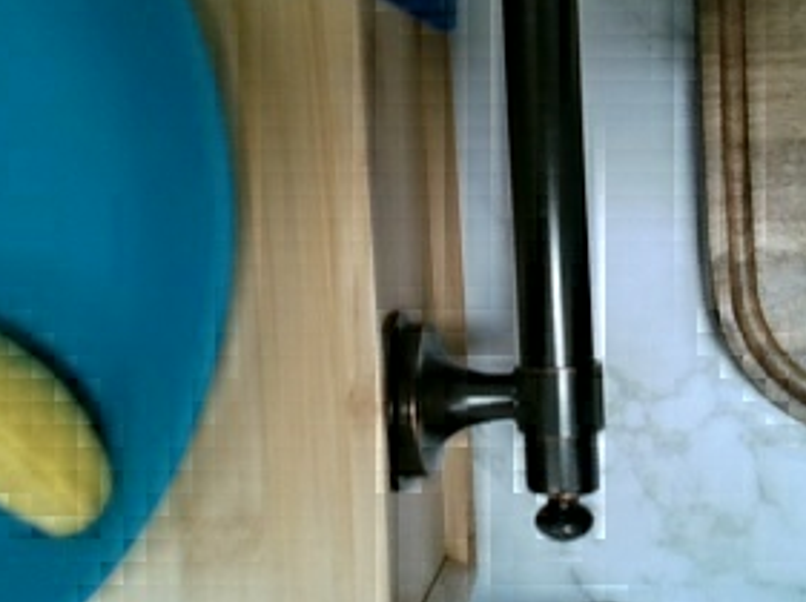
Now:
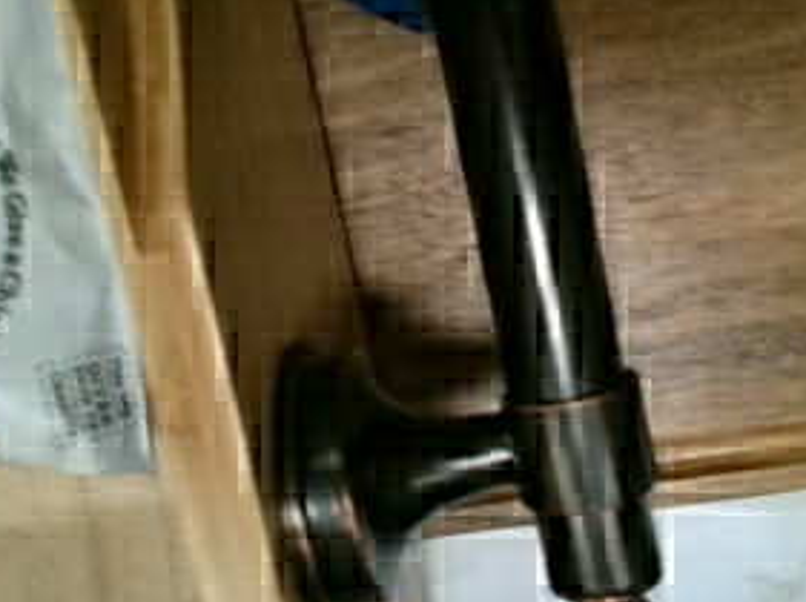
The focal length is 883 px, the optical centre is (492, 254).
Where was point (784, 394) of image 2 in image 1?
out of view
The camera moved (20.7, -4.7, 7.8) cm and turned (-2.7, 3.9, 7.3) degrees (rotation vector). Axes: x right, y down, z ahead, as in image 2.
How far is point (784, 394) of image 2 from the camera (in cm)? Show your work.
Same point in image 1: out of view, so can't triangulate
Depth ≈ 21.9 cm
